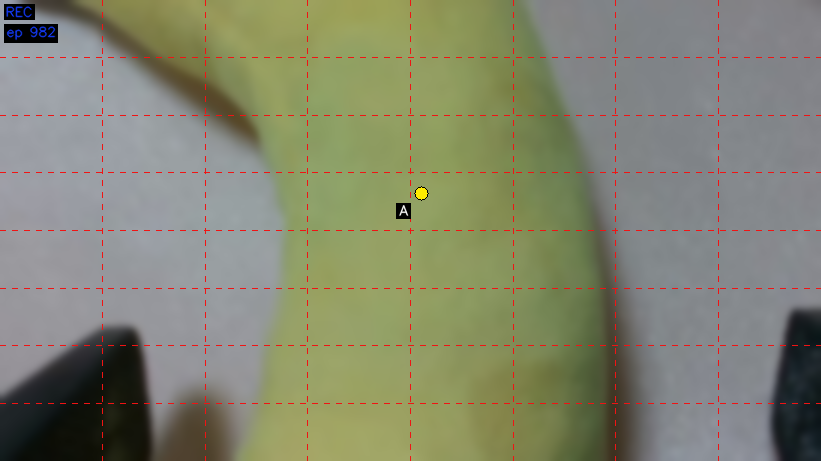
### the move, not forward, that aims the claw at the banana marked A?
Move 0.4cm to the left and 3.2cm up.

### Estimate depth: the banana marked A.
Maybe 10.0cm.

